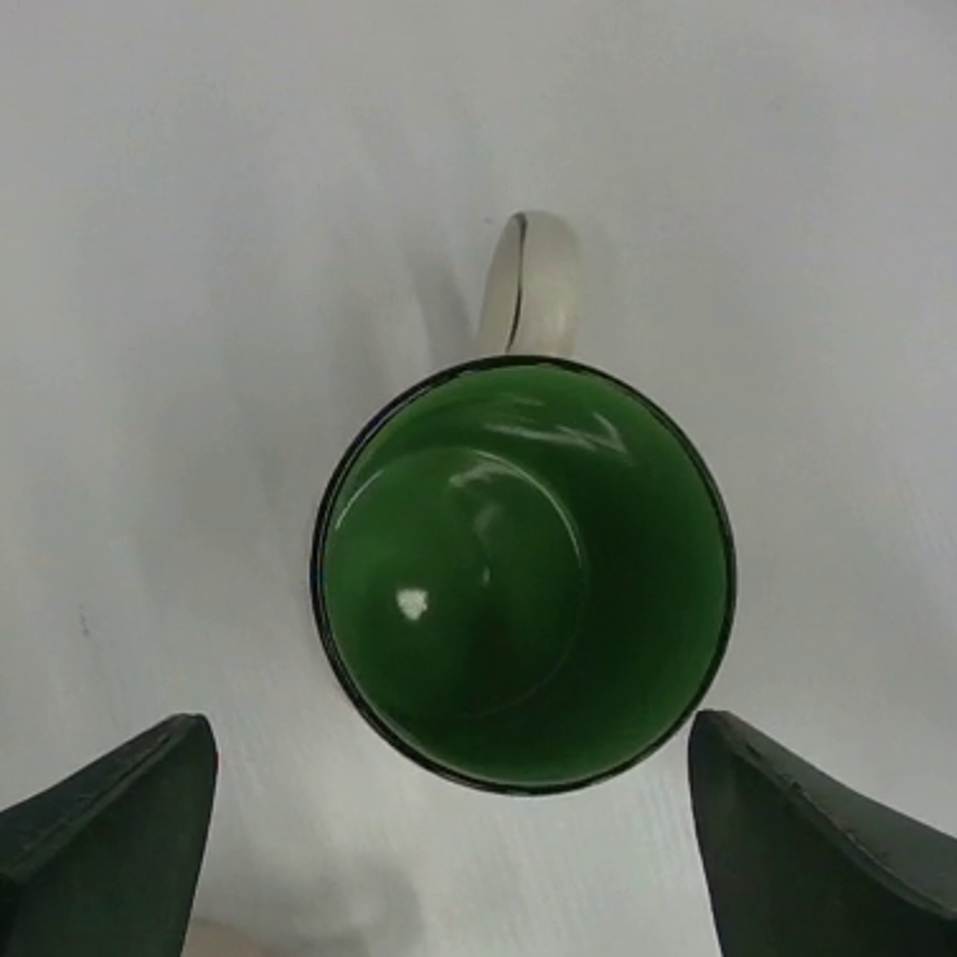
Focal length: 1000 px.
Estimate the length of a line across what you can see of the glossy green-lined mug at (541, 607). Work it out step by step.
True span ≈ 10.1 cm
Edges: (416, 387), (631, 764)
Span in pixels = √((631 - 416)² + (764 - 387)²) = 434 px
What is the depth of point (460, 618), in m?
0.329
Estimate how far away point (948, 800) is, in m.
0.367
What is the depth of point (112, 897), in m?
0.108
